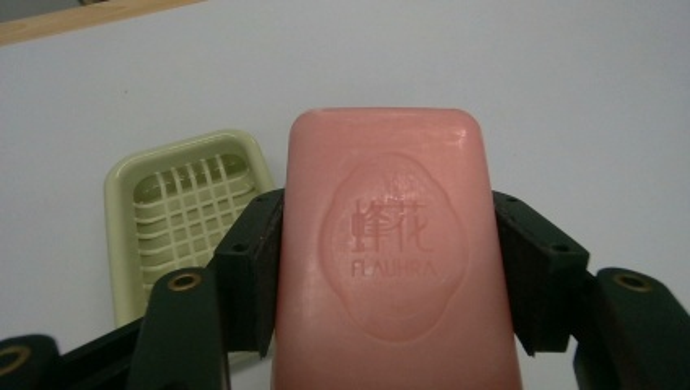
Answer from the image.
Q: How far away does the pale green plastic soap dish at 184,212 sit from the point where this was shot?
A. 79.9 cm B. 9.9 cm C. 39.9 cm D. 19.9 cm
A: D.
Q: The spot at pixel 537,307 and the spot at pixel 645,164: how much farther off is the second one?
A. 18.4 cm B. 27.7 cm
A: A.
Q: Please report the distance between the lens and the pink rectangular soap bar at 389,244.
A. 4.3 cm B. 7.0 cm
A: B.
